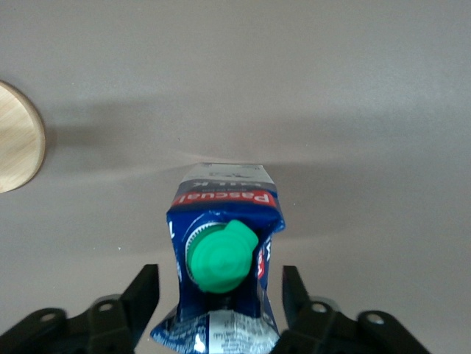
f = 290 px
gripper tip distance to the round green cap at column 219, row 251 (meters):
0.043
